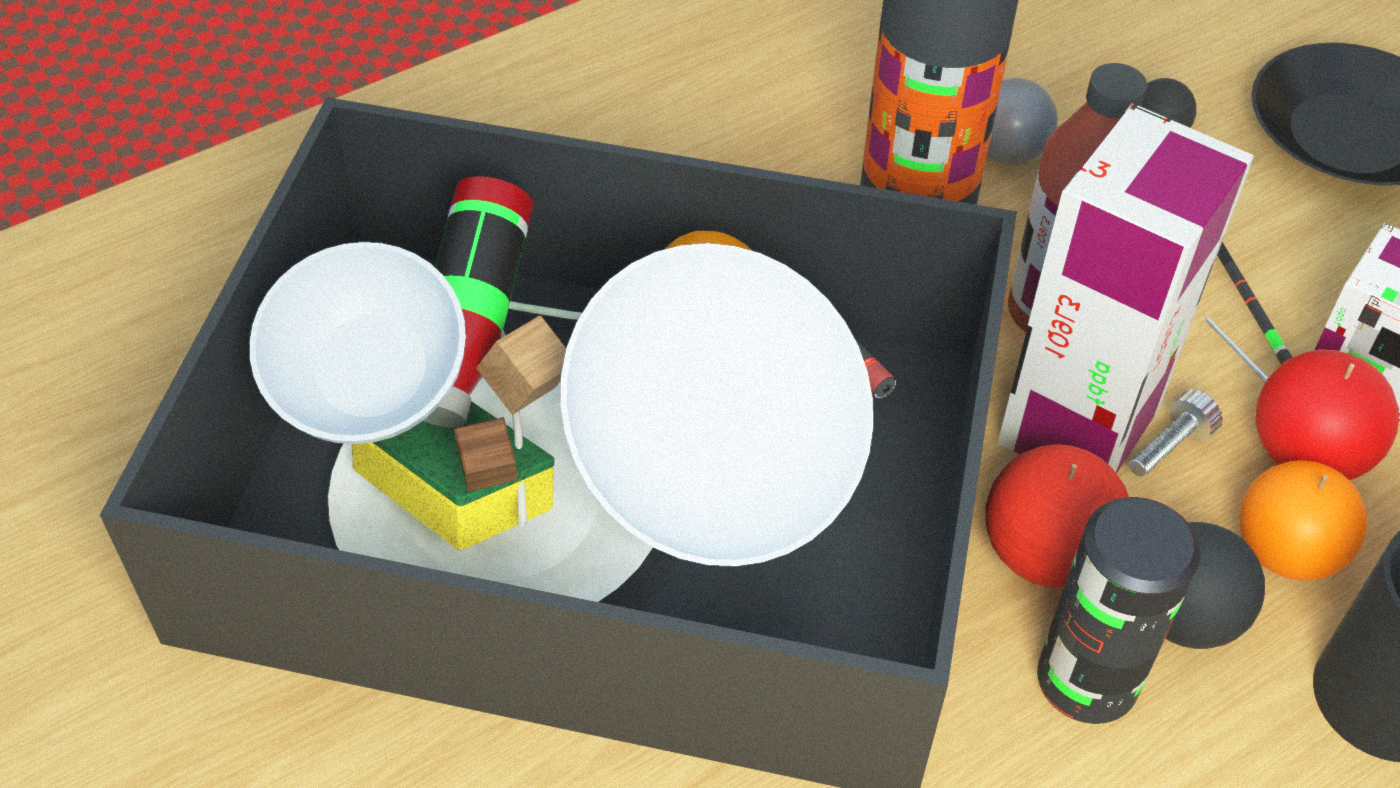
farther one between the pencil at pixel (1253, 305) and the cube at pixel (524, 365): the pencil
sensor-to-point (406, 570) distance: 0.764 m
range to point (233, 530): 0.776 m
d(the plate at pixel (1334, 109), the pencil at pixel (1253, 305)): 0.206 m
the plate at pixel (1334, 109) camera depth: 1.142 m
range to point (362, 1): 2.254 m
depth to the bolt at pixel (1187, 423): 0.951 m
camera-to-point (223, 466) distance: 0.896 m
